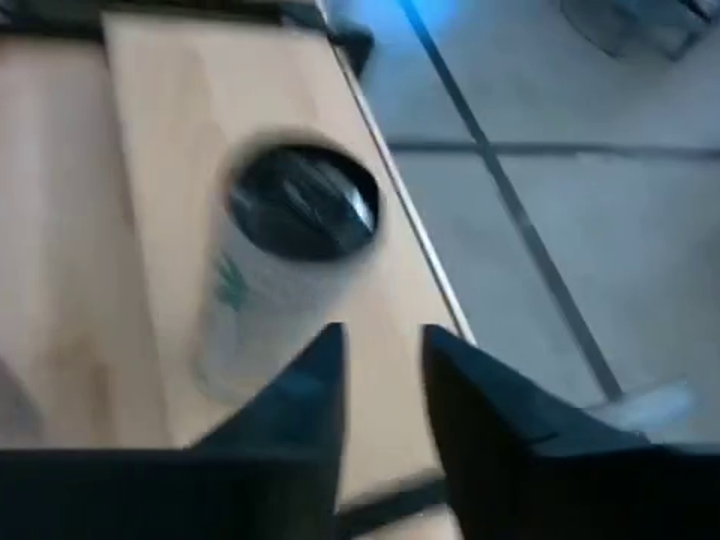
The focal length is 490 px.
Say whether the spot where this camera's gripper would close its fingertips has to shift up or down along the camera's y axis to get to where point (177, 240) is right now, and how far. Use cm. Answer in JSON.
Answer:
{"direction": "up", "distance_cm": 3.6}

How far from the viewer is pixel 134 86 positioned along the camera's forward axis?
1.184 feet

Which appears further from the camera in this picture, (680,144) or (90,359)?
(680,144)

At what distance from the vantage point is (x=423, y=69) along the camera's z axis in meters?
2.109

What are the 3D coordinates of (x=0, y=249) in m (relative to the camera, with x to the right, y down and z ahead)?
(-0.236, -0.013, 0.311)

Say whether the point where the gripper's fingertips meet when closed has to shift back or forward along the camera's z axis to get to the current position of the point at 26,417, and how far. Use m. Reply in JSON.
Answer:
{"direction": "forward", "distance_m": 0.118}

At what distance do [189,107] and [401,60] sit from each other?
1.913 meters

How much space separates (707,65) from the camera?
3.119 m

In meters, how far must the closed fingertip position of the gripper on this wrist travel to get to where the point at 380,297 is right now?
0.228

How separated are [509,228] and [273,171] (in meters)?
1.688

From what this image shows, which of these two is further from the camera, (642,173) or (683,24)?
(683,24)

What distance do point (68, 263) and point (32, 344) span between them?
2.33 inches

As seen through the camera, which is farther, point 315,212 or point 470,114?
point 470,114

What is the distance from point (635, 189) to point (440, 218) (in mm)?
1067

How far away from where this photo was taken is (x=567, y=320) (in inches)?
63.90

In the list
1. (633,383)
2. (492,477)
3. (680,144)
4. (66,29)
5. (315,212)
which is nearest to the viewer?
(492,477)

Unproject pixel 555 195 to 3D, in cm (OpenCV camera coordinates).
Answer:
(77.5, -29.5, 194.7)

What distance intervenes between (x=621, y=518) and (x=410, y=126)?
1923mm

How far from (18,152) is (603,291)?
179.8 centimetres

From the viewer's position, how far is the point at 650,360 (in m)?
1.649

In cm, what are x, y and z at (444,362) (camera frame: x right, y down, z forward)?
(1.5, 1.6, 8.7)

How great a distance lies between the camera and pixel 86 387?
0.946ft

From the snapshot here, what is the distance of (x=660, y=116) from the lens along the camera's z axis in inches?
101.74

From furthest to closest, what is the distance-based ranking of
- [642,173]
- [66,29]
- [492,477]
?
1. [642,173]
2. [66,29]
3. [492,477]

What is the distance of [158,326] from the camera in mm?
279

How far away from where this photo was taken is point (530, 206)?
1862 millimetres

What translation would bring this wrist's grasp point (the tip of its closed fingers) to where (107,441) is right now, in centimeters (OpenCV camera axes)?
(-15.4, 8.2, 16.8)
